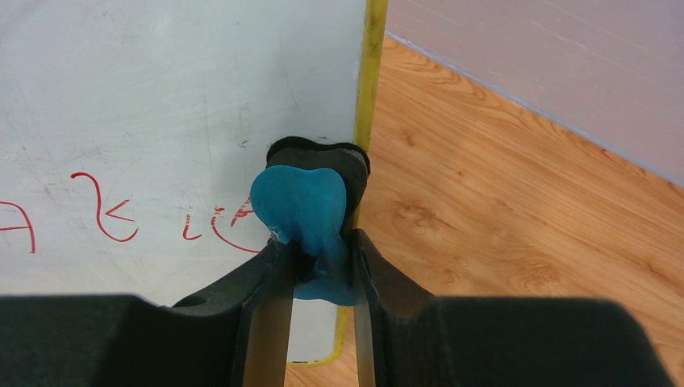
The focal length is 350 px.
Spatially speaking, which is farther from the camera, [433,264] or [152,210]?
[433,264]

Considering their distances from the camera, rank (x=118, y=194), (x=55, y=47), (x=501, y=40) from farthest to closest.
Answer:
1. (x=501, y=40)
2. (x=118, y=194)
3. (x=55, y=47)

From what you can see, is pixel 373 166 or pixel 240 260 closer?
pixel 240 260

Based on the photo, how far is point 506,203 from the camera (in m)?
0.31

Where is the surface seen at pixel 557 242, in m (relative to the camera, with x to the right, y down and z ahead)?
(0.193, 0.045, 0.303)

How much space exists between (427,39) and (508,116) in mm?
106

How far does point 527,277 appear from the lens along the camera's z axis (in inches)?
11.59

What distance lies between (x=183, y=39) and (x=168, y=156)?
0.05 meters

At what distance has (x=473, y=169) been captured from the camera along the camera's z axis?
0.32m

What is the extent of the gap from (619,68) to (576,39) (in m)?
0.04

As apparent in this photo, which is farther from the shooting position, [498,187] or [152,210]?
[498,187]

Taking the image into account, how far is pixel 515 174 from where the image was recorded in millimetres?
316

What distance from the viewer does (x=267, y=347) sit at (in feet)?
0.28

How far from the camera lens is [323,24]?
0.11 metres

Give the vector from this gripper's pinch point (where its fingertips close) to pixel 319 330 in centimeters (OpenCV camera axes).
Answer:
(-0.7, 7.1, 7.6)

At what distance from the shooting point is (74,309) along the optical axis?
0.110ft

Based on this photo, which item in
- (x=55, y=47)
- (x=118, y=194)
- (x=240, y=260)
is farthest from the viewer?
(x=240, y=260)

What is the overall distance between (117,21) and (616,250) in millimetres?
387

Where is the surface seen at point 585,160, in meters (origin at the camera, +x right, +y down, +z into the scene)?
(0.233, -0.029, 0.324)

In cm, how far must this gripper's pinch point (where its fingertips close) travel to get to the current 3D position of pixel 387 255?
15.5

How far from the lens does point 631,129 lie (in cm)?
30.8

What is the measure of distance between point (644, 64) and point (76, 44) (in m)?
0.35

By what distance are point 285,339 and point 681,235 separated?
0.38m

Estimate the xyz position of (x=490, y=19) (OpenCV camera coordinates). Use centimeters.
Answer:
(12.6, -14.2, 28.4)

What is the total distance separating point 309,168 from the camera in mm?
112

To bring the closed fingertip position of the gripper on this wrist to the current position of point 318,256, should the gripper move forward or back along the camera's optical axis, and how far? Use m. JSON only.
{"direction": "back", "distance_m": 0.028}

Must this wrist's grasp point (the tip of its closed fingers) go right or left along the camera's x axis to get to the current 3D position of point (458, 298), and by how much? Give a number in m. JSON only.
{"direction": "right", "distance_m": 0.018}
